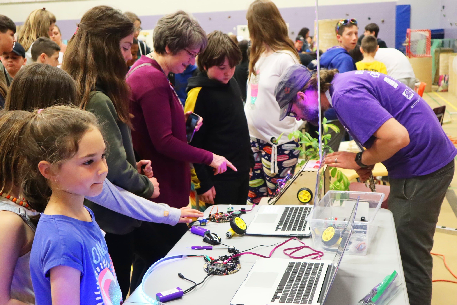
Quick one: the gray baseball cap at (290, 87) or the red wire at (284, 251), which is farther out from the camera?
gray baseball cap
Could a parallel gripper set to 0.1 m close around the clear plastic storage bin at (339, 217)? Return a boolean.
false
